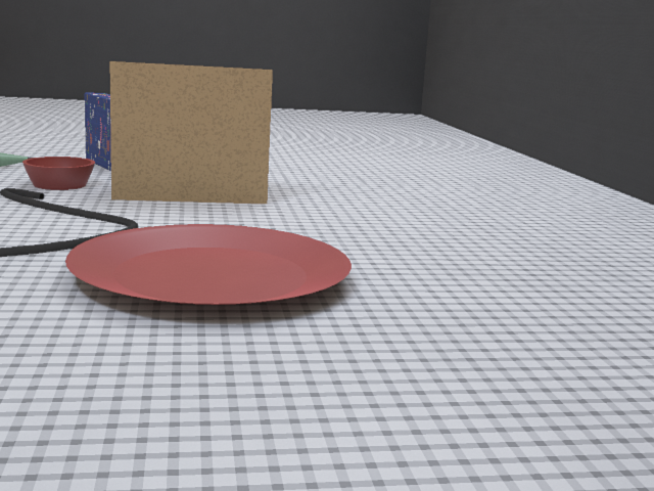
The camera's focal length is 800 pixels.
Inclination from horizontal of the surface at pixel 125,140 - 90°
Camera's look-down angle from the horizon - 15°
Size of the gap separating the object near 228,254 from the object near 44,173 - 185 millimeters
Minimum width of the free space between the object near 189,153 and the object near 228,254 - 128 millimeters
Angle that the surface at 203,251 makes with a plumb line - 89°
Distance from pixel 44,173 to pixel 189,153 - 127 millimeters
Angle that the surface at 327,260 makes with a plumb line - 70°
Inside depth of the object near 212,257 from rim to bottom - 9 millimeters
